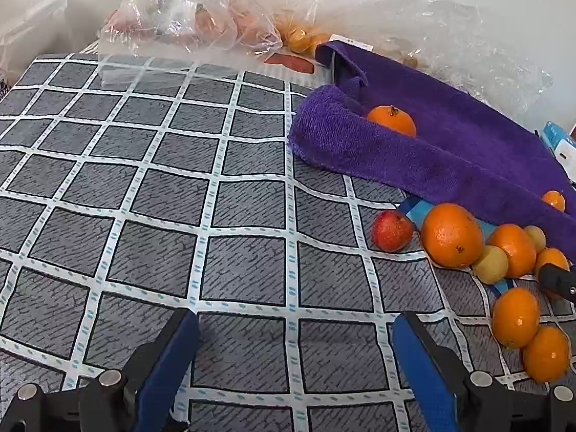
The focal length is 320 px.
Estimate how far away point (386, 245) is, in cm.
16.4
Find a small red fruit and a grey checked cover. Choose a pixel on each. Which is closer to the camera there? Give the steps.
Small red fruit: at (393, 229), depth ≈ 16.1 cm
Grey checked cover: at (91, 210), depth ≈ 13.4 cm
Depths: 13.4 < 16.1
Answer: grey checked cover
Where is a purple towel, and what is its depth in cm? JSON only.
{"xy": [433, 166], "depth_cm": 19.6}
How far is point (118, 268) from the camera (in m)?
0.120
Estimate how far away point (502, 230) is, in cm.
18.4
